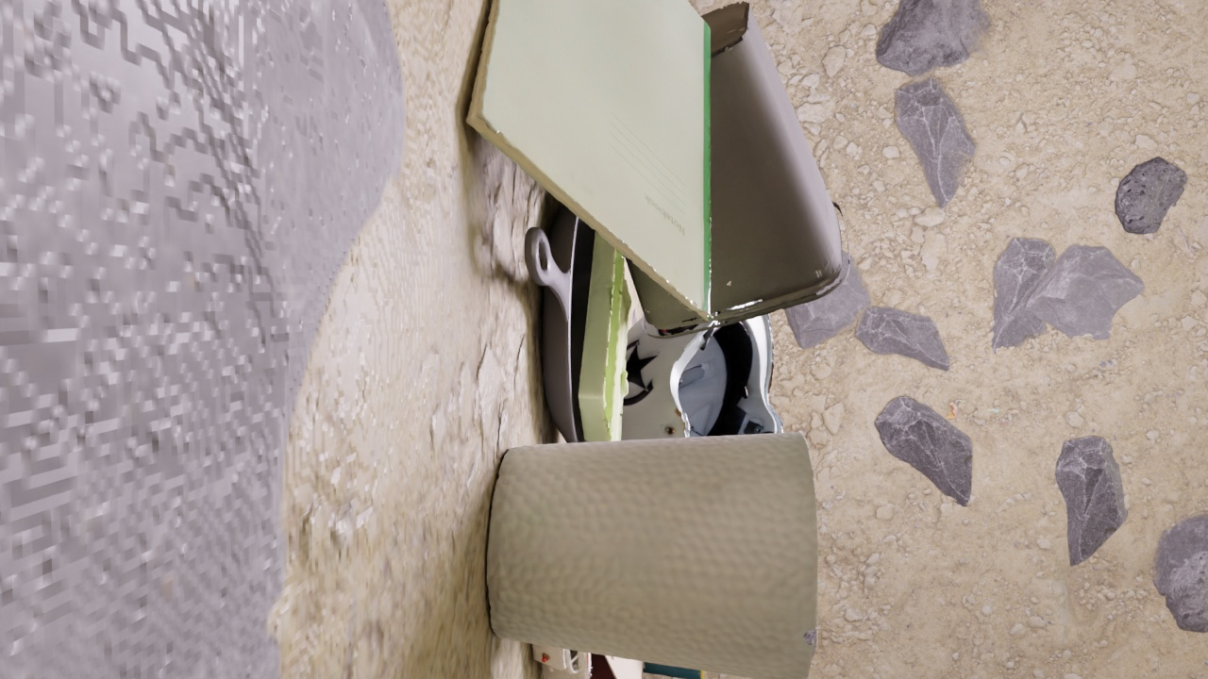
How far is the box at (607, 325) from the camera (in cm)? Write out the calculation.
Edges: (613, 247), (592, 442)
True size ≈ 15.5 cm
Apparent size = √((613 - 592)² + (442 - 247)²) = 196 px
Focal length ≈ 870 px
Distance from the camera = focal length · true size / apparent size = 870 · 15.5 / 196 = 68.8 cm
